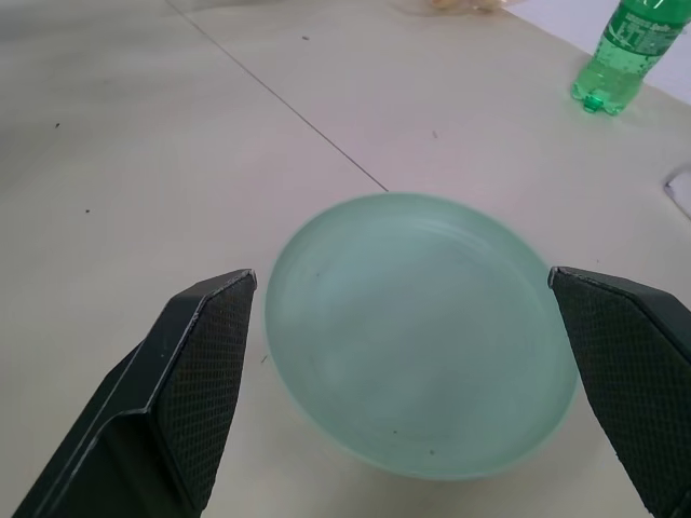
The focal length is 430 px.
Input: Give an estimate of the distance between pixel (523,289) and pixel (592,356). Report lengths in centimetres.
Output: 23.3
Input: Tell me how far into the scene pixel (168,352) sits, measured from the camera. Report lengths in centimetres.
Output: 6.4
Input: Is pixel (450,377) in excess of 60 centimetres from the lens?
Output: no
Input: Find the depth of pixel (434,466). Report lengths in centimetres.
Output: 21.5
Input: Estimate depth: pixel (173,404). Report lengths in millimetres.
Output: 61
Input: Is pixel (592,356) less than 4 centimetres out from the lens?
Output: no
